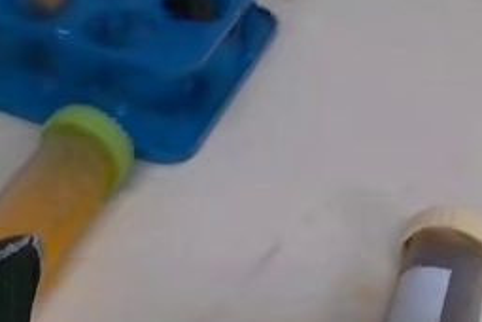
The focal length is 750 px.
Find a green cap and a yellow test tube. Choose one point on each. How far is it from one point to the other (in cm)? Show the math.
Green cap: at (78, 118), depth ~ 28.5 cm
Yellow test tube: at (61, 188), depth ~ 27.0 cm
Gap across the image ~ 2.8 cm
Depth gap = 28.5 - 27.0 = 1.5 cm
Straight-line distance = sqrt(gap across the image**2 + depth gap**2) = sqrt(2.8**2 + 1.5**2) = 3.2 cm
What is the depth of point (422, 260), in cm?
26.0
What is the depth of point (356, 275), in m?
0.279
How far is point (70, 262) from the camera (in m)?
0.269
